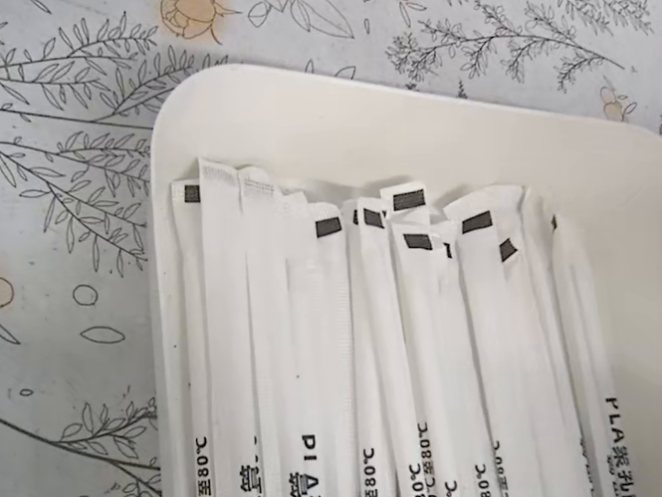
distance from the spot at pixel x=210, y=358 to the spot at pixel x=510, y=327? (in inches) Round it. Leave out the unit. 4
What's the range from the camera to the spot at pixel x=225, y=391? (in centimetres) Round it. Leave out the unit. 17
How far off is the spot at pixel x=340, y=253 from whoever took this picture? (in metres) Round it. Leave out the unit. 0.20
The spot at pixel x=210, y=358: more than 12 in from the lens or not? Nope
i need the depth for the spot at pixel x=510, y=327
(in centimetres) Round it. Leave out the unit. 23
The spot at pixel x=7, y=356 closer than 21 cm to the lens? Yep
